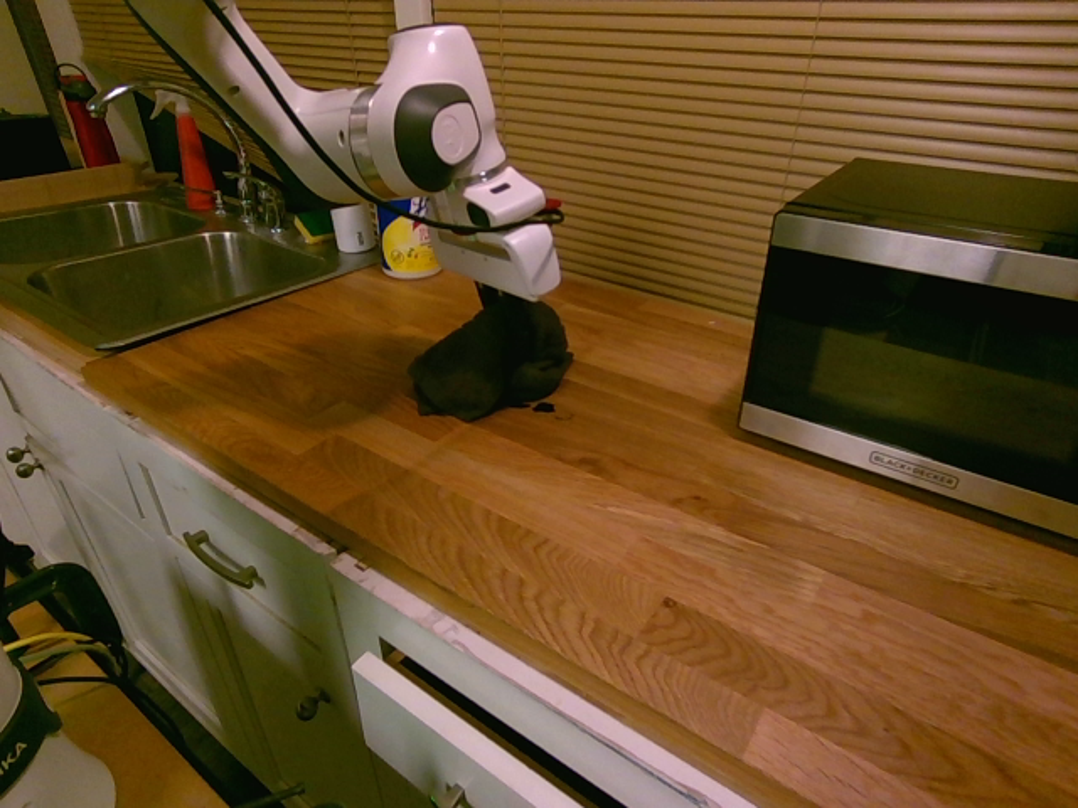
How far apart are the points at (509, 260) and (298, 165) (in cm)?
20.6
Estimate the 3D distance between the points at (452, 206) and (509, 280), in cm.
9.0
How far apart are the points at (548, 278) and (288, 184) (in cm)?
24.9
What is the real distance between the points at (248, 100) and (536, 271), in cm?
27.7
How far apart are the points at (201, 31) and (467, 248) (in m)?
0.316
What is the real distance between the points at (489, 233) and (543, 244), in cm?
5.3
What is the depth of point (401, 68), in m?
0.549
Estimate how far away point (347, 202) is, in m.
0.606
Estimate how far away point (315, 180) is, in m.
0.582
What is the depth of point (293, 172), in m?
0.583
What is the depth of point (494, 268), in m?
0.688
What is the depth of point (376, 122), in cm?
52.8
